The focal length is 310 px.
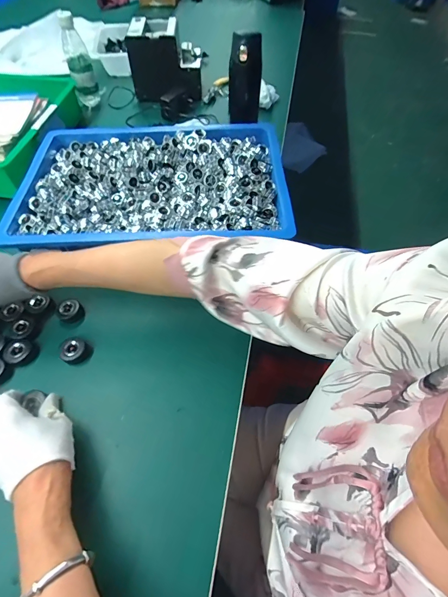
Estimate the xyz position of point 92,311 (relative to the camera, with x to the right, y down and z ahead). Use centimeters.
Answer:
(-21.1, 2.1, 49.8)

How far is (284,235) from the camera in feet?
1.485

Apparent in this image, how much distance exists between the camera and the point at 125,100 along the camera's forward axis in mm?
848

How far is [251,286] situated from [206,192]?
0.275m

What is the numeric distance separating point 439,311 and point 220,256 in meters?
0.219

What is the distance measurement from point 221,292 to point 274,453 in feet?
0.942

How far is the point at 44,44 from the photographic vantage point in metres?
0.992

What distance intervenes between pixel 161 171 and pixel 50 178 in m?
0.197

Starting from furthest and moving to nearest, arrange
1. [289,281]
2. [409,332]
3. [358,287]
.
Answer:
[289,281], [358,287], [409,332]

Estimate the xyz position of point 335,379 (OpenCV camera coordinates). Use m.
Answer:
(0.105, 0.076, 0.292)

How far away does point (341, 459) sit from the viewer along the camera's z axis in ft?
1.026

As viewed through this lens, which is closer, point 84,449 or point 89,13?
point 84,449

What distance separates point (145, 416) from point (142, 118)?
2.446 feet

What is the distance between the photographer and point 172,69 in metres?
0.793

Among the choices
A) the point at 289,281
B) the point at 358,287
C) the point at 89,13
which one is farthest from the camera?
the point at 89,13

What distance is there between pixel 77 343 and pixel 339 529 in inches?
15.21

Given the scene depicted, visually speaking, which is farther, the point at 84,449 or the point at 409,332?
the point at 84,449

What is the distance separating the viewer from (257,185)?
0.533 m

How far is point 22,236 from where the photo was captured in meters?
0.455

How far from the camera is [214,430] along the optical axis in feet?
1.377

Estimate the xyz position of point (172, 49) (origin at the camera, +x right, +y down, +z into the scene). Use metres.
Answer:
(-0.122, -0.586, 0.761)

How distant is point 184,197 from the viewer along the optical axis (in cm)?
55.8

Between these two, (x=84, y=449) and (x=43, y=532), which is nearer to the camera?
(x=43, y=532)
